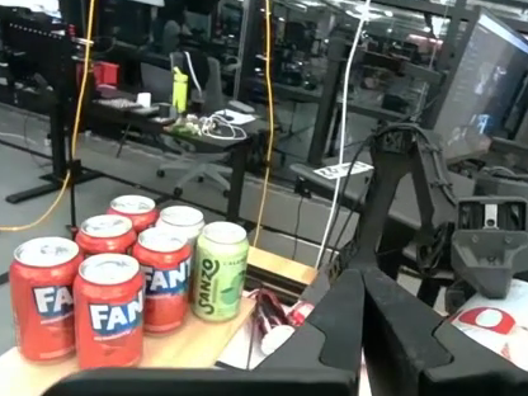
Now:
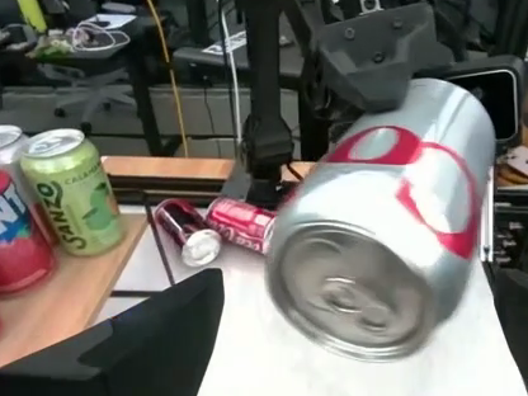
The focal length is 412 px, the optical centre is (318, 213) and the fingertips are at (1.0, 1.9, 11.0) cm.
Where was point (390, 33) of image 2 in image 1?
[501, 245]
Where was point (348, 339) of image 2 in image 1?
out of view
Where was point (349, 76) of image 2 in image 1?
[473, 269]
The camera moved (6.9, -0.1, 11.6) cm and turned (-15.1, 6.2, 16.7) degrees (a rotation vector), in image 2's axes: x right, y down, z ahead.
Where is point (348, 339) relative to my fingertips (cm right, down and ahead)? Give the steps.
In image 1: out of view, so can't triangulate
Depth by eye ≈ 14.0 cm
Right of the camera = (x − centre x) × depth / focal length = (348 − 318) × 14.0 / 412 = 1.0 cm
Down from the camera = (y − centre y) × depth / focal length = (339 − 213) × 14.0 / 412 = 4.3 cm
Offset = (right, down, depth) − fingertips = (1.0, 4.3, 14.0) − (1.0, 1.9, 11.0) = (0.0, 2.4, 3.0) cm
Between the fingers? no
